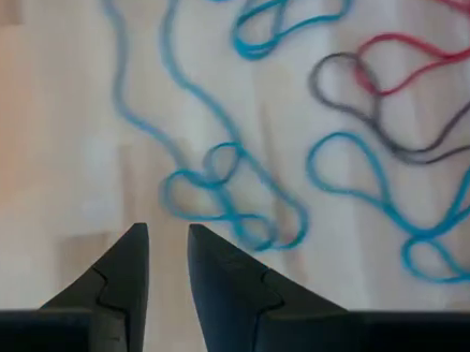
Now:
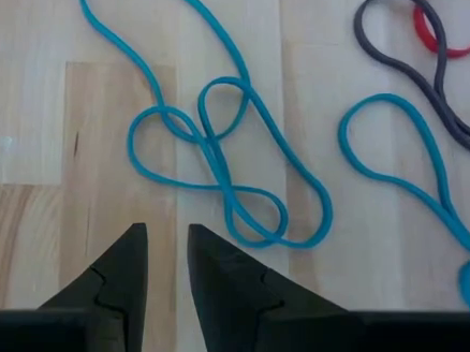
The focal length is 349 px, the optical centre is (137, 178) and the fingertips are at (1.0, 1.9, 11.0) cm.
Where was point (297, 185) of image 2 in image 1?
[281, 207]
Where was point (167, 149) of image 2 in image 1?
[190, 196]
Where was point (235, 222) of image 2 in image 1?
[240, 238]
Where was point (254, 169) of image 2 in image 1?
[250, 200]
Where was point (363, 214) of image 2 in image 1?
[330, 219]
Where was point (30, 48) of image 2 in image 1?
[91, 140]
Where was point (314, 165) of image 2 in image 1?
[292, 191]
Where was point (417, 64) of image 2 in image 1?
[361, 105]
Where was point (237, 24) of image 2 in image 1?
[226, 99]
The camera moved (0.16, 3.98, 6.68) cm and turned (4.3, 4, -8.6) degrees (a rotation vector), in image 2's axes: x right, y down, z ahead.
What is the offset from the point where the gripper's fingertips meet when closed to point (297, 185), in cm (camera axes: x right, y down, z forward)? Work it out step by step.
In image 1: (281, 207)
Lens distortion: small
With the camera's turn undone = (281, 207) rotated by (-4.3, -4, 8.6) degrees = (247, 252)
Disparity in y = 252 - 185 = 67 px
Pixels from centre = 252 - 178 = 74 px
Depth = (focal length * move down - pixels from centre * move ahead) / disparity = (349 * 3.98 - 74 * 6.68) / 67 = (1389.02 - 494.32) / 67 = 894.7 / 67 = 13.4 cm
Right of the camera = (x - centre x) * depth / focal length = (297 - 137) * 13.4 / 349 = 6.1 cm
Down from the camera = (y - centre y) * depth / focal length = (185 - 178) * 13.4 / 349 = 0.3 cm
From the fingertips = (right, down, depth) - fingertips = (6.1, 0.3, 13.4) - (1.0, 1.9, 11.0) = (5.1, -1.6, 2.4) cm
Between the fingers? no
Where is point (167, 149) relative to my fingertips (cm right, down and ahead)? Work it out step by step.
In image 1: (190, 196)
Lens distortion: small
With the camera's turn undone = (190, 196) rotated by (-4.3, -4, 8.6) degrees = (160, 228)
Disparity in y = 228 - 149 = 79 px
Pixels from centre = 228 - 178 = 50 px
Depth = (focal length * move down - pixels from centre * move ahead) / disparity = (349 * 3.98 - 50 * 6.68) / 79 = (1389.02 - 334) / 79 = 1055.02 / 79 = 13.4 cm
Right of the camera = (x - centre x) * depth / focal length = (167 - 137) * 13.4 / 349 = 1.2 cm
Down from the camera = (y - centre y) * depth / focal length = (149 - 178) * 13.4 / 349 = -1.1 cm
From the fingertips = (right, down, depth) - fingertips = (1.2, -1.1, 13.4) - (1.0, 1.9, 11.0) = (0.2, -3.0, 2.4) cm
Between the fingers? no
